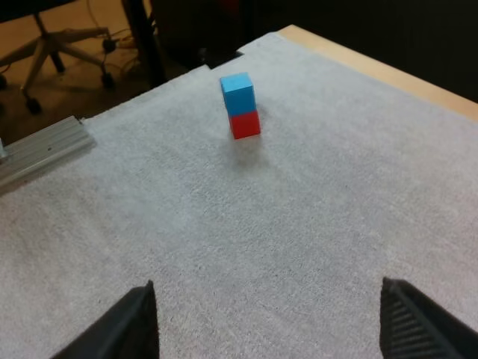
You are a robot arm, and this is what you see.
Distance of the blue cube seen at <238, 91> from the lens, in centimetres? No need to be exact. Close to 59 centimetres.
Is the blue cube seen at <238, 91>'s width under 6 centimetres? Yes
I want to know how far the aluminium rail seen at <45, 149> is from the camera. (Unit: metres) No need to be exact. 0.67 metres, roughly.
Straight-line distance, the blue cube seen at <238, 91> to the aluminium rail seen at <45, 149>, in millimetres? About 300 millimetres, straight-line.
